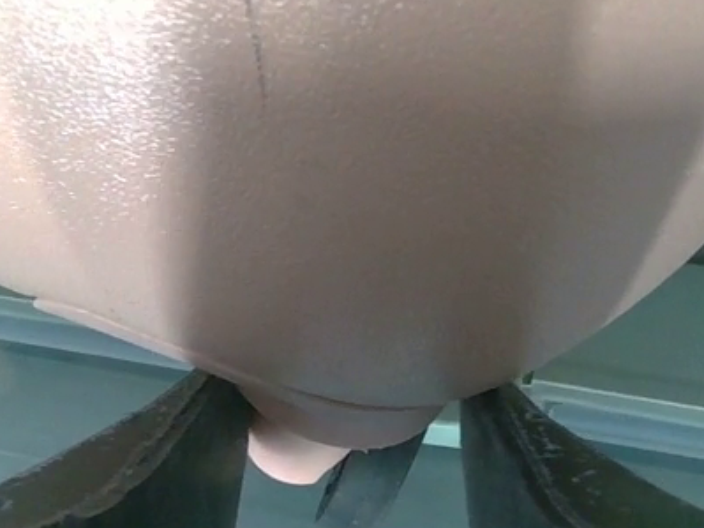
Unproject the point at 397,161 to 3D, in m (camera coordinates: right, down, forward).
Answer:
(0.004, -0.010, 0.071)

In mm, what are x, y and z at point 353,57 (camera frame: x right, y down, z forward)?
(0, -17, 63)

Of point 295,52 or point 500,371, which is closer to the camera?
point 295,52

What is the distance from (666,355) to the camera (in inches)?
9.92

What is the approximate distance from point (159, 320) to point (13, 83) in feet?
0.119

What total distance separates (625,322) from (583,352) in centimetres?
2.9

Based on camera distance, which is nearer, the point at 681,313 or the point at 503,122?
the point at 503,122

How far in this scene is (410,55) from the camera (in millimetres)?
62

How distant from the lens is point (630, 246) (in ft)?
0.265

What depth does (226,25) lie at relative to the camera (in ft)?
0.206

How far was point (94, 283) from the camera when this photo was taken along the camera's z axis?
3.73 inches

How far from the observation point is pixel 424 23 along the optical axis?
0.197 feet

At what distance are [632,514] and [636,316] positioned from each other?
0.722 feet

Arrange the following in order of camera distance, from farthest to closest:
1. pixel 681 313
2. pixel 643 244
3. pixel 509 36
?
1. pixel 681 313
2. pixel 643 244
3. pixel 509 36

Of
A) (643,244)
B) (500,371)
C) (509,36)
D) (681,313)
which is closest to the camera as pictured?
(509,36)

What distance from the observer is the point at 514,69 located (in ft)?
0.205

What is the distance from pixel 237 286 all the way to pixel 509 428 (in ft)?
0.128

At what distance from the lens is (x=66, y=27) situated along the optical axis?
6.6 centimetres

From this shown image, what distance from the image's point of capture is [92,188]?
8.0 cm

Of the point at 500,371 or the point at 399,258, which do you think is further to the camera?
the point at 500,371

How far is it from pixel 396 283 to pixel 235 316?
0.072 feet

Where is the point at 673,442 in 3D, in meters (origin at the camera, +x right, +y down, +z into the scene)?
(0.097, 0.054, 0.223)
